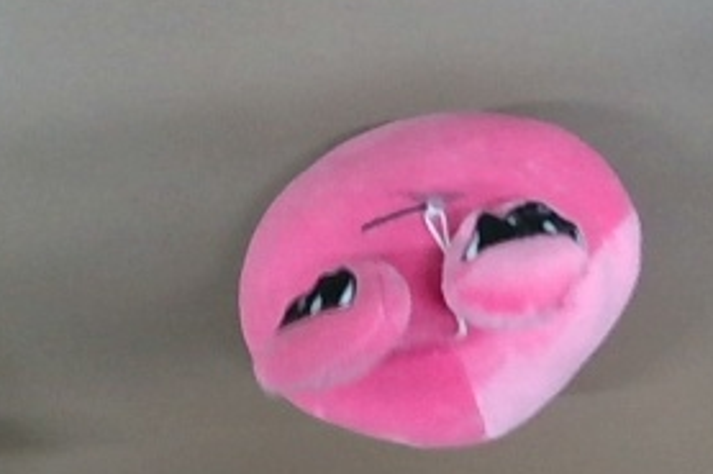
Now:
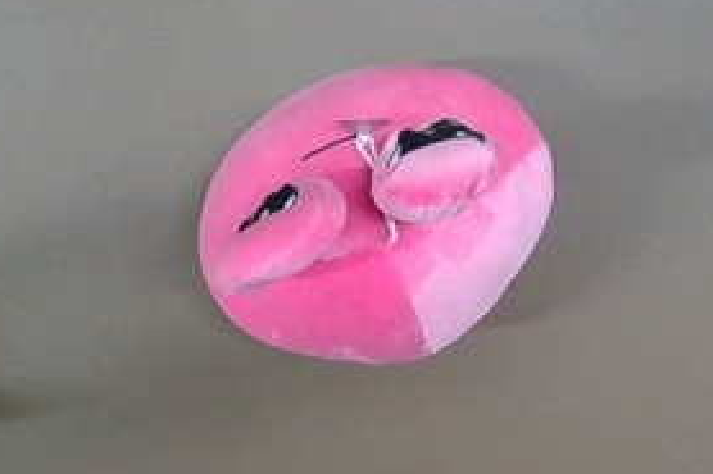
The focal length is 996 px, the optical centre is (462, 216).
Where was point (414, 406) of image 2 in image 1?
[463, 471]
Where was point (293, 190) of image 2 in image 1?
[351, 278]
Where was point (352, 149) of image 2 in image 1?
[420, 225]
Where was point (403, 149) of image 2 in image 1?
[482, 241]
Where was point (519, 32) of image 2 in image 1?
[611, 74]
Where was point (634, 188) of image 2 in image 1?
out of view
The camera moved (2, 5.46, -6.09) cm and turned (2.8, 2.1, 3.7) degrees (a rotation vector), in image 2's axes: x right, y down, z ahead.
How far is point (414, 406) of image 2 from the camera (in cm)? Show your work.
Match in image 1: (463, 471)
Lens distortion: small
With the camera's turn undone = (463, 471) rotated by (-2.8, -2.1, -3.7) degrees = (445, 524)
Shift in y = 524 - 406 = 118 px
Pixels from centre = 524 - 216 = 308 px
Depth = (focal length * move down - pixels from centre * move ahead) / shift = (996 * 5.46 - 308 * (-6.09)) / 118 = (5438.16 - (-1875.72)) / 118 = 7313.88 / 118 = 62.0 cm
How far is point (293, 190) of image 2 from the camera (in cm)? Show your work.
Match in image 1: (351, 278)
Lens distortion: small
With the camera's turn undone = (351, 278) rotated by (-2.8, -2.1, -3.7) degrees = (319, 336)
Shift in y = 336 - 190 = 146 px
Pixels from centre = 336 - 216 = 120 px
Depth = (focal length * move down - pixels from centre * move ahead) / shift = (996 * 5.46 - 120 * (-6.09)) / 146 = (5438.16 - (-730.8)) / 146 = 6168.96 / 146 = 42.3 cm
